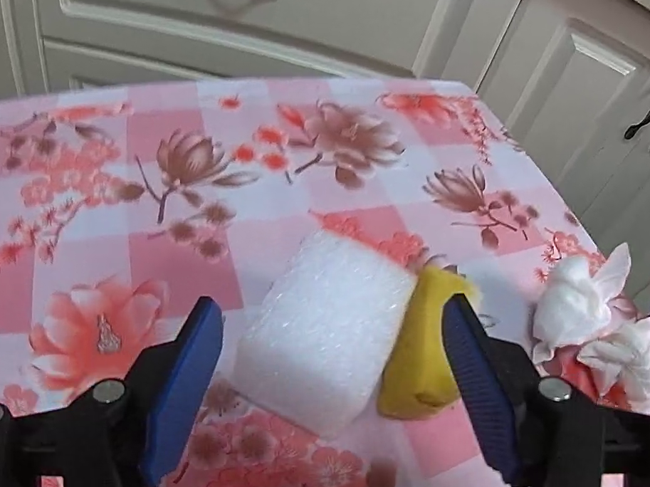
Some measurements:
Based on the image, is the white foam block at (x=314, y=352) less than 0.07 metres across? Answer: Yes.
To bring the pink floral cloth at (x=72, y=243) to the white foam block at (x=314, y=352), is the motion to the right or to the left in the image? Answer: Right.
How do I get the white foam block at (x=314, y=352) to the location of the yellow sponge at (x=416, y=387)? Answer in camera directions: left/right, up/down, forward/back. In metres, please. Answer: Right: 0.041 metres, then down: 0.022 metres, then forward: 0.014 metres.
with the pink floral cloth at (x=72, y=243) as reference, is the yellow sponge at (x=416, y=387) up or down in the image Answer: Down.
